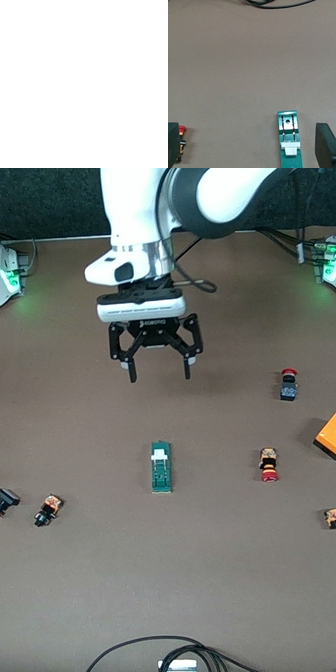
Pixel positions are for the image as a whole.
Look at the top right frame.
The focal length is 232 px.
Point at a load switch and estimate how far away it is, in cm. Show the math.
Location: (288, 139)
Endpoints: (279, 142), (300, 141)
Apparent size = sqrt((300 - 279)^2 + (142 - 141)^2) = 21 px
True size: about 4.4 cm
Depth = focal length * true size / apparent size = 232 * 4.4 / 21 = 48.6 cm
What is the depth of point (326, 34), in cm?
62.4
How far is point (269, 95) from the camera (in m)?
0.56
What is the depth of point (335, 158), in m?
0.11
